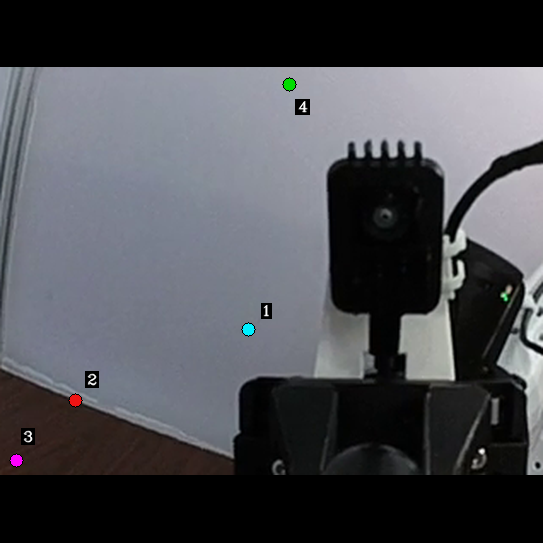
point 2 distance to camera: 76 centimetres
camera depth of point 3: 59 centimetres
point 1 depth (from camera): 75 centimetres
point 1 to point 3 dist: 34 centimetres
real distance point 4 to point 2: 51 centimetres
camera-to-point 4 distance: 69 centimetres
